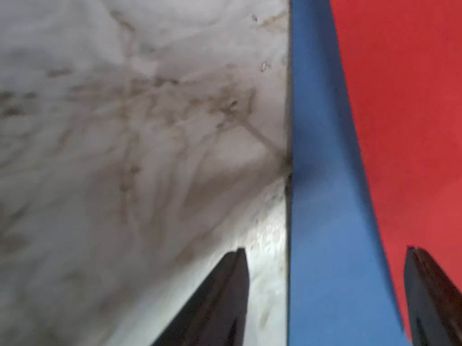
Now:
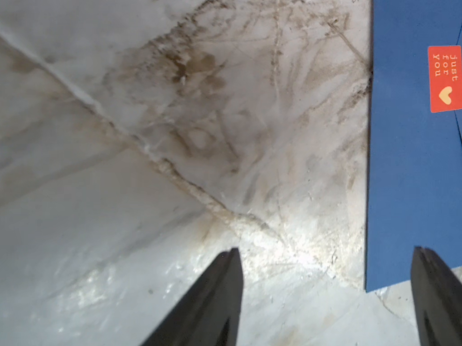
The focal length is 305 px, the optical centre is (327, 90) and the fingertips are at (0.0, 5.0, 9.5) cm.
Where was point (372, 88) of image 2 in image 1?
[293, 188]
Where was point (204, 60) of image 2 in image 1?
out of view
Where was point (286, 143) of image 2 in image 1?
[156, 299]
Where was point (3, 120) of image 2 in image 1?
out of view
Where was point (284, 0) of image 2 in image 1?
[139, 84]
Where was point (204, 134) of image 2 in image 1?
out of view
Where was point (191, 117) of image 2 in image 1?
out of view
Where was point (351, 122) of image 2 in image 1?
[263, 241]
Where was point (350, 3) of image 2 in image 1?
[257, 73]
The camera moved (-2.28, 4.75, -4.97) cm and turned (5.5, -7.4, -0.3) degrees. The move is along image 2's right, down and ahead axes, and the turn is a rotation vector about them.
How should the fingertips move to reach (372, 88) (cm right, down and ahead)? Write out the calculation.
Same point in image 1: (293, 188)
Lens distortion: small
Without the rotation = (293, 188) rotated by (-5.5, 7.4, 0.3) degrees = (331, 221)
Disparity in y = 221 − 88 = 133 px
Pixels from centre = 221 − 90 = 131 px
Depth = (focal length × move down − pixels from centre × move ahead) / disparity = (305 × 4.75 − 131 × (-4.97)) / 133 = (1448.75 − (-651.07)) / 133 = 2099.82 / 133 = 15.8 cm
Right of the camera = (x − centre x) × depth / focal length = (372 − 327) × 15.8 / 305 = 2.3 cm
Down from the camera = (y − centre y) × depth / focal length = (88 − 90) × 15.8 / 305 = -0.1 cm
From the fingertips = (right, down, depth) − fingertips = (2.3, -0.1, 15.8) − (0.0, 5.0, 9.5) = (2.3, -5.1, 6.3) cm
Would closing now pinch that exact spot? no
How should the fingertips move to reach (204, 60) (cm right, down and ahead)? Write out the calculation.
Same point in image 1: out of view, so can't triangulate
Depth ≈ 13.2 cm
Right of the camera = (x − centre x) × depth / focal length = (204 − 327) × 13.2 / 305 = -5.3 cm
Down from the camera = (y − centre y) × depth / focal length = (60 − 90) × 13.2 / 305 = -1.3 cm
From the fingertips = (right, down, depth) − fingertips = (-5.3, -1.3, 13.2) − (0.0, 5.0, 9.5) = (-5.3, -6.3, 3.7) cm
Would closing now pinch that exact spot? no
